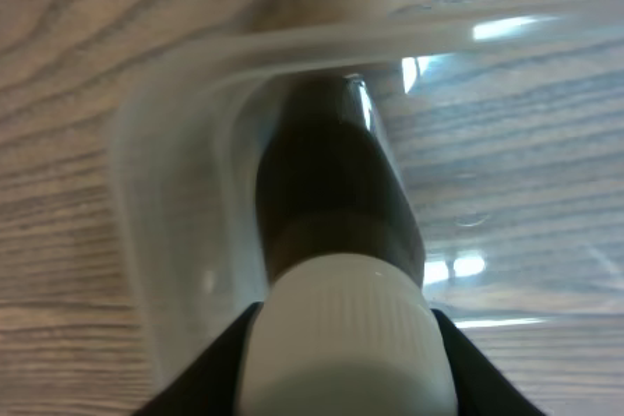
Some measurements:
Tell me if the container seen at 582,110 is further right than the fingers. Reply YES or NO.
YES.

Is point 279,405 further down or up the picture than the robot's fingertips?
Down.

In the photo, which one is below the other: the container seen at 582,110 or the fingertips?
The fingertips.

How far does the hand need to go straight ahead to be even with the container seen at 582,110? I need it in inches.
About 3.3 inches.

